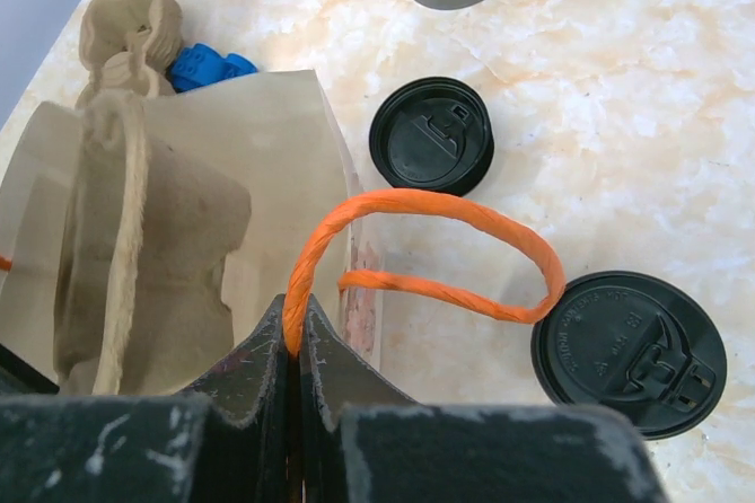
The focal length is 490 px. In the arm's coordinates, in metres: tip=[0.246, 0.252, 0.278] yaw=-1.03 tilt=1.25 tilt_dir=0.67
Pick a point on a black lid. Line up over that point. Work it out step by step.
Black lid: pixel (430, 133)
Where the gripper would land: (415, 372)
Offset right in the image ≈ 0.031 m
Offset up in the image ≈ 0.178 m
Image right, in the arm's axes = (cos(yaw), sin(yaw)) = (cos(-1.03), sin(-1.03)) = (0.515, -0.857)
Image up, in the arm's axes = (-sin(yaw), cos(yaw)) = (0.857, 0.515)
Move = offset right × image right + offset up × image up = 0.031 × (0.515, -0.857) + 0.178 × (0.857, 0.515) = (0.169, 0.065) m
Target = tip + move = (0.246, 0.252) + (0.169, 0.065) = (0.415, 0.317) m
Length of the move = √(0.169² + 0.065²) = 0.181 m
Lined up before moving (within 0.02 m)? 0.181 ≥ 0.02, so no
